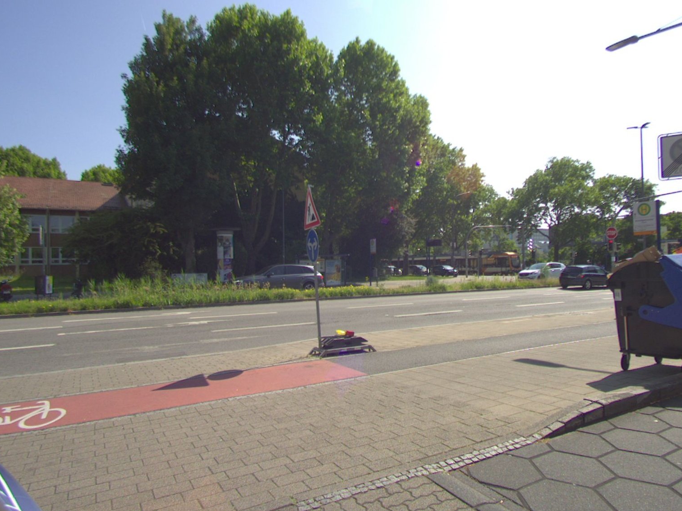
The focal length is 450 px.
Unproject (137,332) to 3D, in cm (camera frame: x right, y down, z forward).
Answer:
(-510, 189, 1150)

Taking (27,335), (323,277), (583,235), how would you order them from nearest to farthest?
(27,335) < (323,277) < (583,235)

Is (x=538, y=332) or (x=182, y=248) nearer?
(x=538, y=332)

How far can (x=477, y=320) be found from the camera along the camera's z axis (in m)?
12.1

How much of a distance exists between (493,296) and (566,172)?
64859mm

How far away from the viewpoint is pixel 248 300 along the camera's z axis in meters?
18.9

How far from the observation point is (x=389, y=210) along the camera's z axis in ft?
151

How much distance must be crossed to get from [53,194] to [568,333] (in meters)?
65.2

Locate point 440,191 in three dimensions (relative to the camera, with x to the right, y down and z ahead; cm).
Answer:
(1219, -756, 5431)

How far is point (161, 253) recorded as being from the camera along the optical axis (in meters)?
36.8

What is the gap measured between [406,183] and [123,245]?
23.0 meters

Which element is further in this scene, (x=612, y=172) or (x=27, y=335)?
(x=612, y=172)

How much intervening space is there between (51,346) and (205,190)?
852 inches

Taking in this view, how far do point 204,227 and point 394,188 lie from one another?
1580 centimetres

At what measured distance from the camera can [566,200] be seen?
6792 centimetres

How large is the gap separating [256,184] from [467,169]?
1278 inches

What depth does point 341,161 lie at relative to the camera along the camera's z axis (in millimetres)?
34771

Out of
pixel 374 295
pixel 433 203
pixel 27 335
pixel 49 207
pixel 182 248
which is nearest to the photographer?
pixel 27 335

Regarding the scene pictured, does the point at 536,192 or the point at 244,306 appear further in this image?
the point at 536,192

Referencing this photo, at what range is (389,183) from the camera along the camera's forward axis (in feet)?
123

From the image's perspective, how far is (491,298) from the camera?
19818mm

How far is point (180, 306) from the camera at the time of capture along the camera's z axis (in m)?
17.6

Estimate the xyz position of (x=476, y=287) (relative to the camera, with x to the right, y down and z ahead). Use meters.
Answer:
(7.67, 1.74, 25.19)
